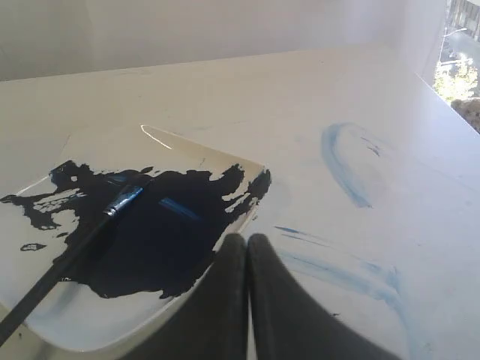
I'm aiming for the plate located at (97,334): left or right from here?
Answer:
left
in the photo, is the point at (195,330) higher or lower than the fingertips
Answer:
lower
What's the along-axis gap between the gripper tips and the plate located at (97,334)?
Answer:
approximately 111 mm
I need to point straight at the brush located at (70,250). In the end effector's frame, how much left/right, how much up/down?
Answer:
left 148 mm, down 113 mm
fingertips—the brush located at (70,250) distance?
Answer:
approximately 262 mm
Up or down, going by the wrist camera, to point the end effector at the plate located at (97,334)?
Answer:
down
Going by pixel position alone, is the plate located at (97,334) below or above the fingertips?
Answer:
below
